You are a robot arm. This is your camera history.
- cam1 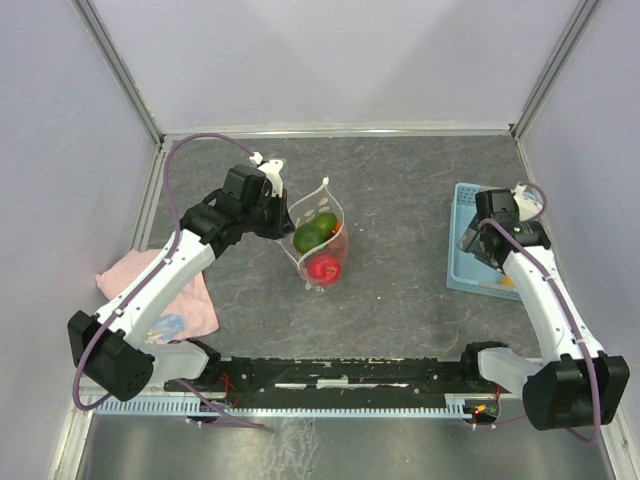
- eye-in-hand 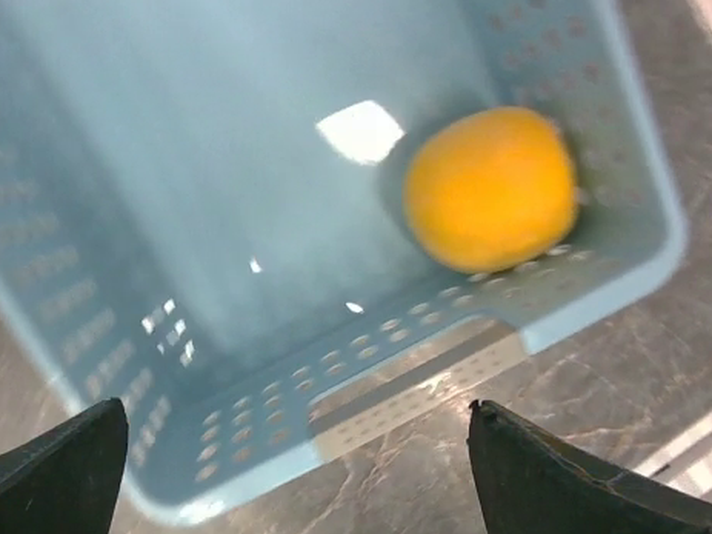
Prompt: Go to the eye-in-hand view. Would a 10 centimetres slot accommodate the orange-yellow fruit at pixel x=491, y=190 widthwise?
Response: Yes

